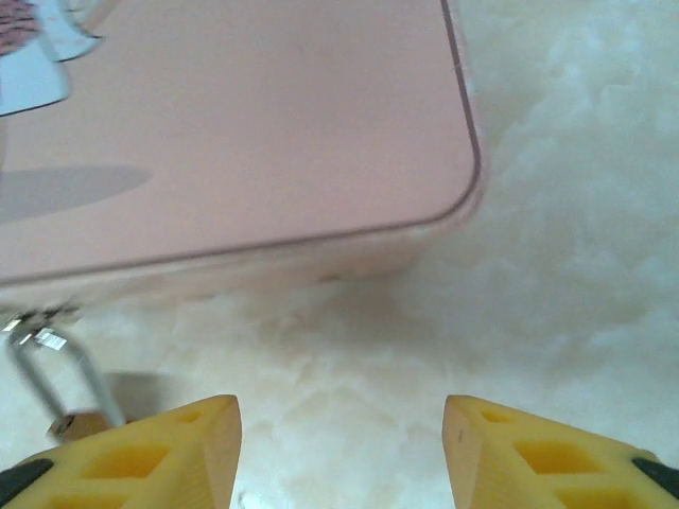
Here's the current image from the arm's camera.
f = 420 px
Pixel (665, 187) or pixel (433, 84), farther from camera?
Pixel (665, 187).

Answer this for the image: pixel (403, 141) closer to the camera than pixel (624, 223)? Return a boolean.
true

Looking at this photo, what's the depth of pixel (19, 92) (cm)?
Approximately 9.4 centimeters.

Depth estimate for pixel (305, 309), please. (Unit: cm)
It's 16.9 centimeters away.

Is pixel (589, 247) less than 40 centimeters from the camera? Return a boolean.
true

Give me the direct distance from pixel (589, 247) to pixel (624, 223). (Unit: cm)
They're about 1.8 centimeters apart.

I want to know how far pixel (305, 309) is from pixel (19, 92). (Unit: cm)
Best guess: 11.2 centimeters.

